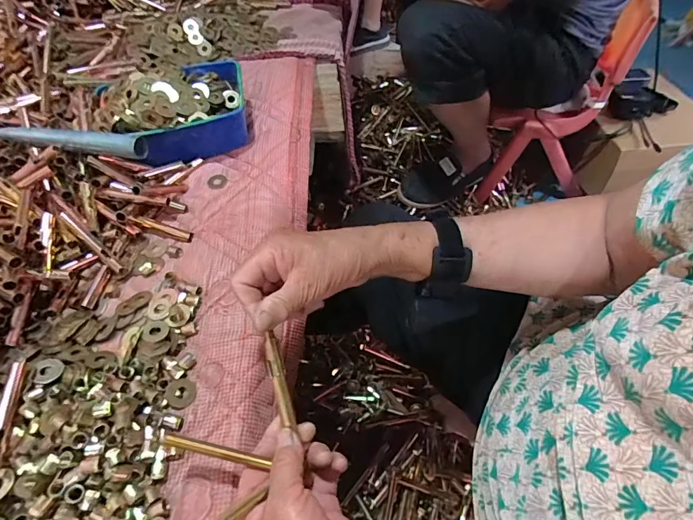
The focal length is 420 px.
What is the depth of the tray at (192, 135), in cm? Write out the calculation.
Edge pixels: (140, 136), (251, 136)
Physical size ≈ 15.2 cm
Size in the image = 251 - 140 = 111 px
Distance = focal length * physical size / size in the image = 420 * 15.2 / 111 = 57.5 cm
